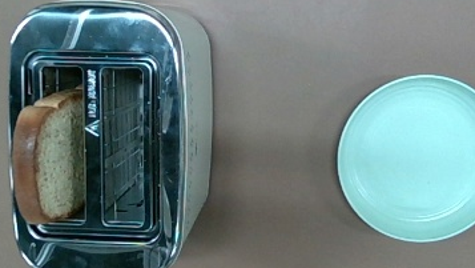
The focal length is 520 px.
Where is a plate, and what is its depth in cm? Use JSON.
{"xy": [422, 144], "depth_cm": 61.1}
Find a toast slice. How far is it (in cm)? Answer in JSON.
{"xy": [47, 156], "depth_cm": 41.3}
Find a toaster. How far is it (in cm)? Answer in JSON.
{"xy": [139, 58], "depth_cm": 43.2}
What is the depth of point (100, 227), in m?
0.452
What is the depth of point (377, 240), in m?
0.632
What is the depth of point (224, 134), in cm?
62.3
